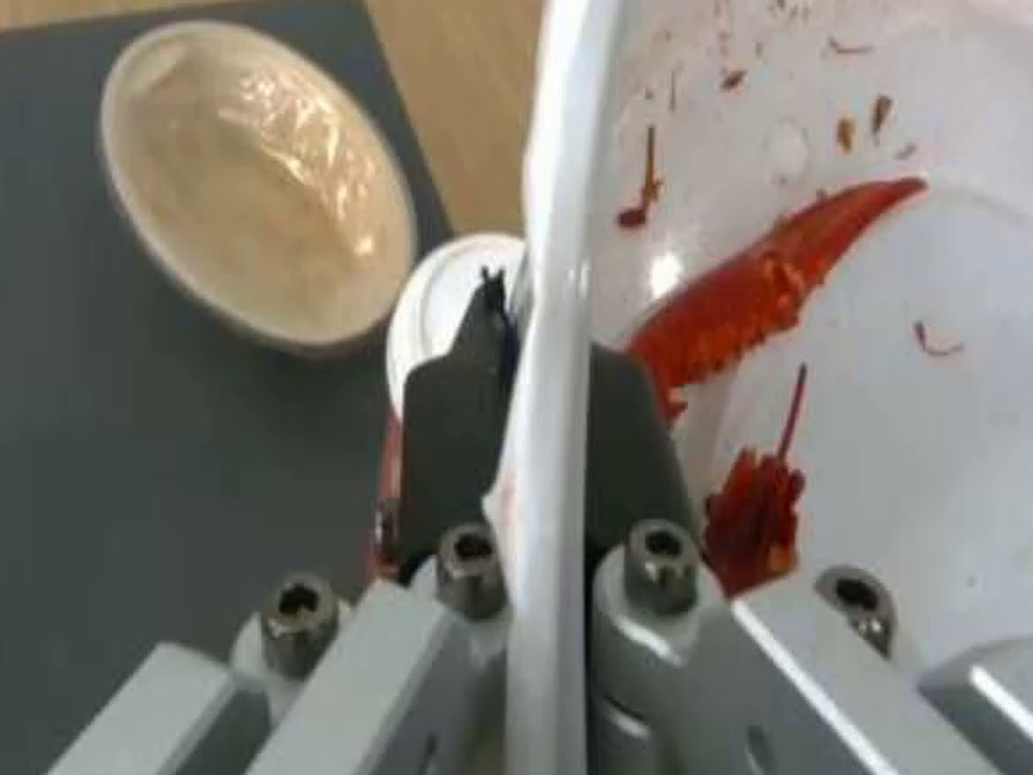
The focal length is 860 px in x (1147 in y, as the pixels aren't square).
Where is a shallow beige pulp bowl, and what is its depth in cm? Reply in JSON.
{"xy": [256, 183], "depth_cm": 56.5}
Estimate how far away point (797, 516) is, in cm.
16.8
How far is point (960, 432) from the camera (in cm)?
17.2
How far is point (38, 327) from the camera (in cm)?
51.8
